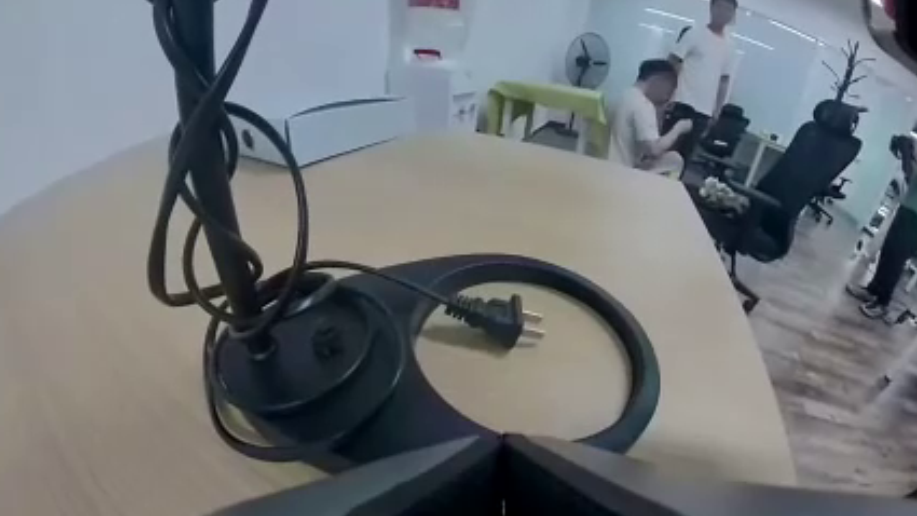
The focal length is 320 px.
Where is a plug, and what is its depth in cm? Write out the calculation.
Pixel: (503, 320)
Opposite edges: (471, 298), (538, 338)
Apparent size = sqrt((538 - 471)**2 + (338 - 298)**2) = 78 px
Actual size ~ 4.3 cm
Depth = focal length * actual size / apparent size = 320 * 4.3 / 78 = 17.6 cm
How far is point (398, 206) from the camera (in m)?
0.293
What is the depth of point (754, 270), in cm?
180.0
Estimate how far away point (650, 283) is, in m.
0.240
